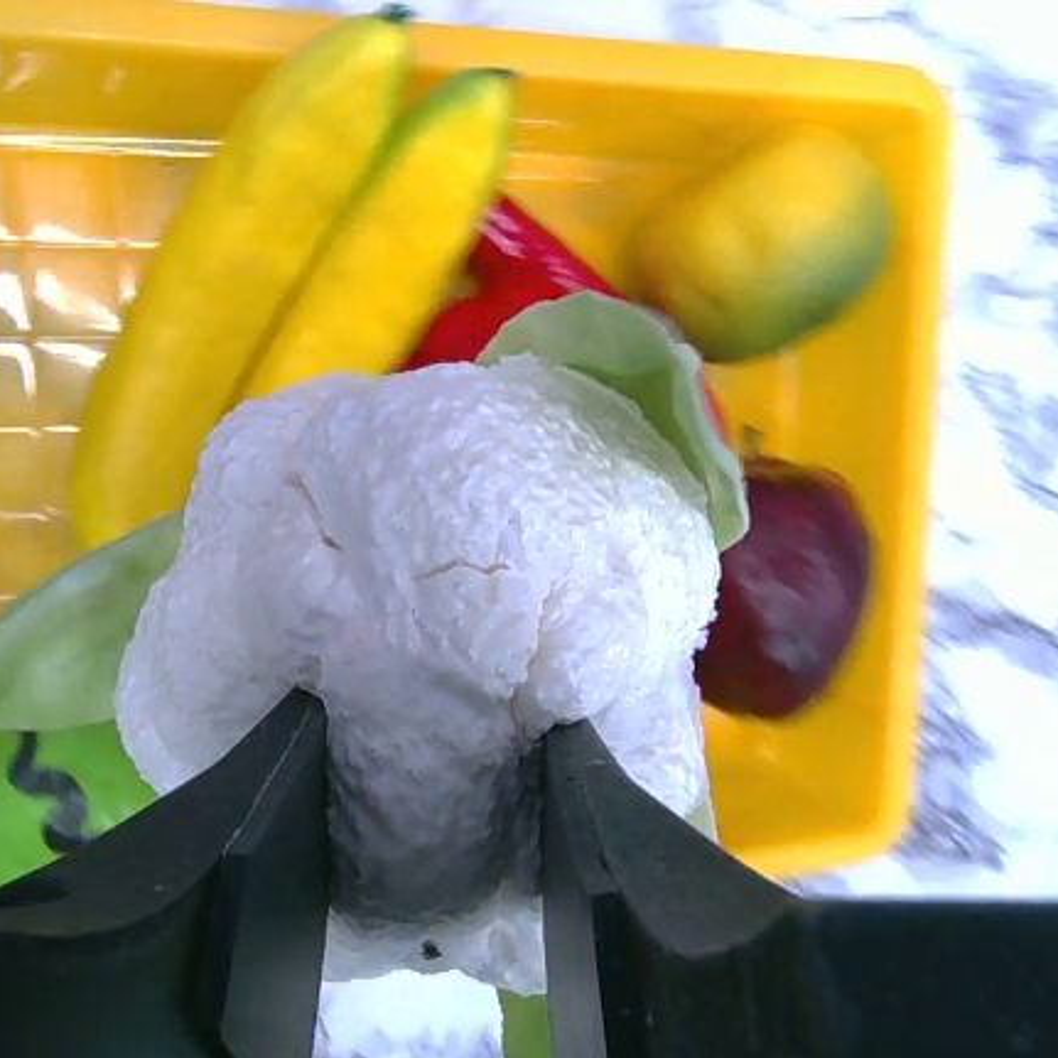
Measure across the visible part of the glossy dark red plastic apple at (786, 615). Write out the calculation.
True span ≈ 7.9 cm
Edge pixels: (761, 718), (822, 470)
Span in the image = sqrt((822 - 761)^2 + (718 - 470)^2) = 255 px
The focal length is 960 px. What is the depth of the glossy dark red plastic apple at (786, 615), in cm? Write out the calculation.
Distance = focal length * true span / span in the image = 960 * 7.9 / 255 = 29.7 cm
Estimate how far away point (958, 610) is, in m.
0.39
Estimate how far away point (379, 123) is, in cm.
22.4
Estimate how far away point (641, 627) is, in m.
0.13
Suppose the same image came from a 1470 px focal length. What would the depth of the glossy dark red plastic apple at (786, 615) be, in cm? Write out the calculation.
Distance = focal length * true span / span in the image = 1470 * 7.9 / 255 = 45.5 cm
